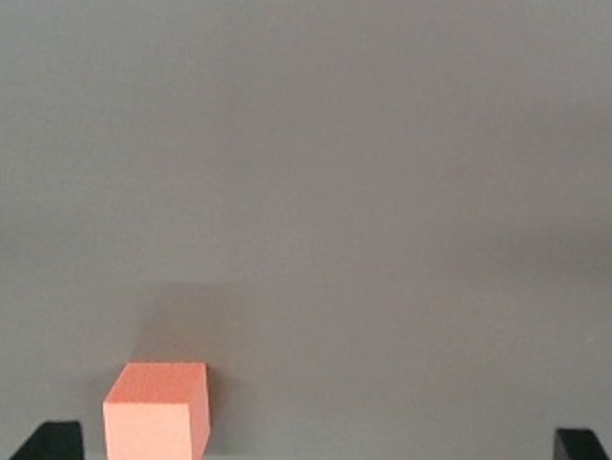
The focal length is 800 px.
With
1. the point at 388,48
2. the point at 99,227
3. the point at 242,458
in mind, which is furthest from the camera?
the point at 242,458

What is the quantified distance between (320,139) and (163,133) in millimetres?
111

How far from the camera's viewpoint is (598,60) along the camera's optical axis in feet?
1.736

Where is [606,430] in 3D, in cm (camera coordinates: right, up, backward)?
(23.9, -15.8, -62.9)

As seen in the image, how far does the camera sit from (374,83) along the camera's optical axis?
547mm

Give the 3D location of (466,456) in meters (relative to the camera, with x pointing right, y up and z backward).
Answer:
(0.129, -0.180, -0.646)

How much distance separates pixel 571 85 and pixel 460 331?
0.662 feet

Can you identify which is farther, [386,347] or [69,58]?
[386,347]

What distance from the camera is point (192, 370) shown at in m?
0.625

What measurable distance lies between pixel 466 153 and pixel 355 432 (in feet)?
0.790

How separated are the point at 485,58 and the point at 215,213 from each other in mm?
222

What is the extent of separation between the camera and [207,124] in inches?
22.29

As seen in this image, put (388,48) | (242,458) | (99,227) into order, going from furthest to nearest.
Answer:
(242,458) → (99,227) → (388,48)

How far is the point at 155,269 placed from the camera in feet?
1.996

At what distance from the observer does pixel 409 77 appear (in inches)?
21.40

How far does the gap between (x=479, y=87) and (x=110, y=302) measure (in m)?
0.316

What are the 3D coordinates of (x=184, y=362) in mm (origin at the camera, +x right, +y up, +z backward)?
(-91, -99, -634)

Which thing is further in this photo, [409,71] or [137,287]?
[137,287]

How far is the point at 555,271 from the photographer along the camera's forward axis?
58.5 cm

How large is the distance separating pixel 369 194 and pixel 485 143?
9.0cm

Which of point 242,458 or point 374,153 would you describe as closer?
point 374,153

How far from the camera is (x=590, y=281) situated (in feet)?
1.924

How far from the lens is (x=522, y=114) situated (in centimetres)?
54.6
